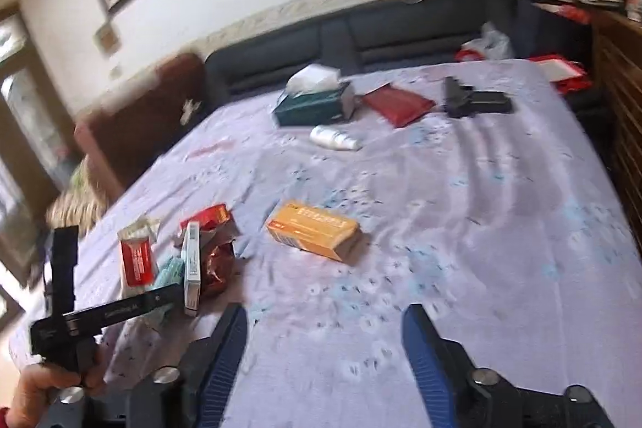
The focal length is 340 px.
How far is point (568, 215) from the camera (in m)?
0.273
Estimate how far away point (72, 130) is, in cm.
281.4
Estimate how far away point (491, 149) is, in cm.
39.5
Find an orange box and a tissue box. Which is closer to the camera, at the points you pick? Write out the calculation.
Orange box: pixel (322, 232), depth ≈ 34.3 cm
Tissue box: pixel (334, 105), depth ≈ 57.0 cm
Compare the depths: 34.3 < 57.0
Closer: orange box
